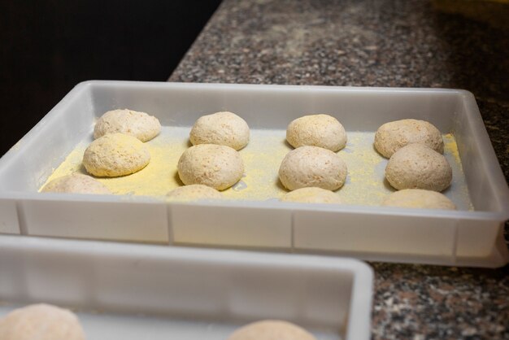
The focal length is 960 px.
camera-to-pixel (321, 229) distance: 4.1 feet
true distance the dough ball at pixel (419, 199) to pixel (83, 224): 1.5 feet
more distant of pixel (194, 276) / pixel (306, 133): pixel (306, 133)
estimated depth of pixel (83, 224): 4.3 feet
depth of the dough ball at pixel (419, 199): 4.3 feet
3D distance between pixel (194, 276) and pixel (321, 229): 0.6 feet
